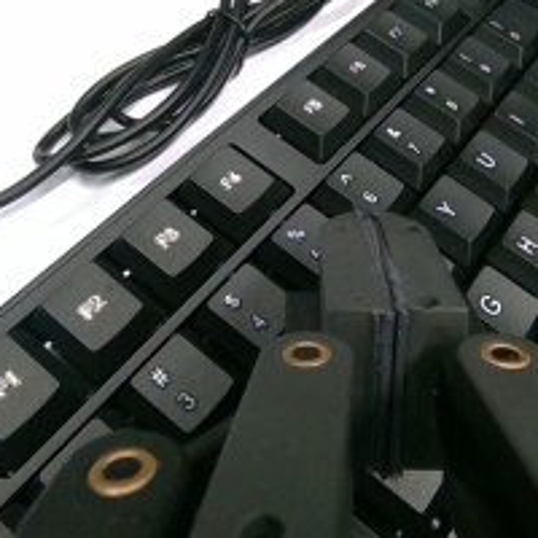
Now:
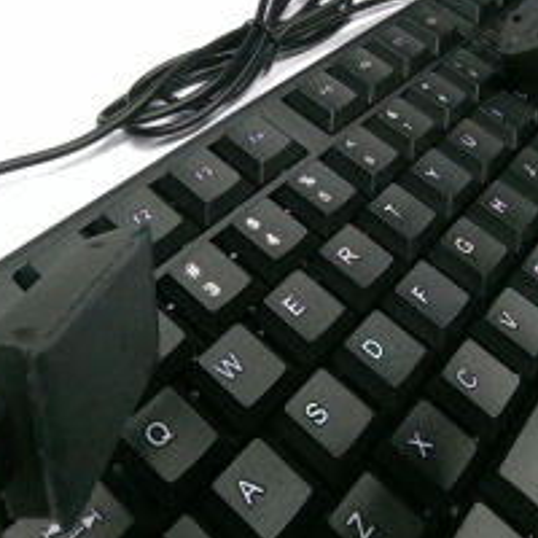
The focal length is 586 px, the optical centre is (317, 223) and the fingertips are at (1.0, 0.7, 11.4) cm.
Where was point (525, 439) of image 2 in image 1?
out of view
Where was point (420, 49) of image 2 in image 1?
[422, 41]
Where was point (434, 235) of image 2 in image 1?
[457, 290]
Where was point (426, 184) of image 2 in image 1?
[439, 223]
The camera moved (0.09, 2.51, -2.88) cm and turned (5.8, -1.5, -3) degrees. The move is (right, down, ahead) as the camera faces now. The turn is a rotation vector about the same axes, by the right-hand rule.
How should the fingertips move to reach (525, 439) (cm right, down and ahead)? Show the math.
Same point in image 1: out of view, so can't triangulate
Depth by eye ≈ 11.9 cm
Right of the camera = (x - centre x) × depth / focal length = (525 - 317) × 11.9 / 586 = 4.2 cm
Down from the camera = (y - centre y) × depth / focal length = (439 - 223) × 11.9 / 586 = 4.4 cm
From the fingertips = (right, down, depth) - fingertips = (4.2, 4.4, 11.9) - (1.0, 0.7, 11.4) = (3.2, 3.7, 0.5) cm
If I closed now, would that point be between the fingertips? no
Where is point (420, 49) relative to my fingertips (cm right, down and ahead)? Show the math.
Same point in image 1: (422, 41)
Lens distortion: small
Without the rotation = (422, 41) rotated by (-5.8, 1.5, 3) degrees = (443, 109)
Disparity in y = 109 - 49 = 60 px
Pixels from centre = 109 - 223 = -114 px
Depth = (focal length × move down - pixels from centre × move ahead) / disparity = (586 × 2.51 - (-114) × (-2.88)) / 60 = (1470.86 - 328.32) / 60 = 1142.54 / 60 = 19.0 cm
Right of the camera = (x - centre x) × depth / focal length = (420 - 317) × 19.0 / 586 = 3.3 cm
Down from the camera = (y - centre y) × depth / focal length = (49 - 223) × 19.0 / 586 = -5.6 cm
From the fingertips = (right, down, depth) - fingertips = (3.3, -5.6, 19.0) - (1.0, 0.7, 11.4) = (2.3, -6.3, 7.6) cm
If I closed now, would that point be between the fingertips? no
